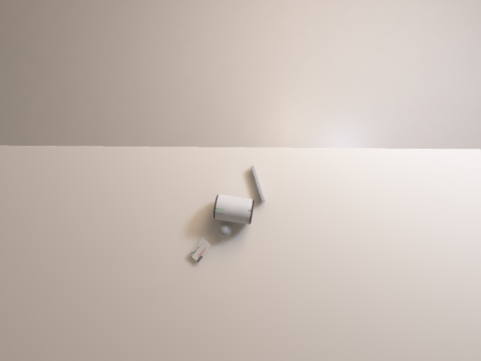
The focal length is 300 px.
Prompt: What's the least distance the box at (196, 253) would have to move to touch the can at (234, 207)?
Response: 3 inches

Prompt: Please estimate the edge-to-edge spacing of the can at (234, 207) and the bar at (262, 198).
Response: 1 inch

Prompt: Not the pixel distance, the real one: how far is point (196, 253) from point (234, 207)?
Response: 7 inches

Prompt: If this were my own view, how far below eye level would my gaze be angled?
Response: 80°

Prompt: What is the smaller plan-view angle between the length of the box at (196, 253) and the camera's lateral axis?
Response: 51°

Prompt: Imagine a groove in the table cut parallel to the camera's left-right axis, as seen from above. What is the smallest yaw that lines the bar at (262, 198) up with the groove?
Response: 73°

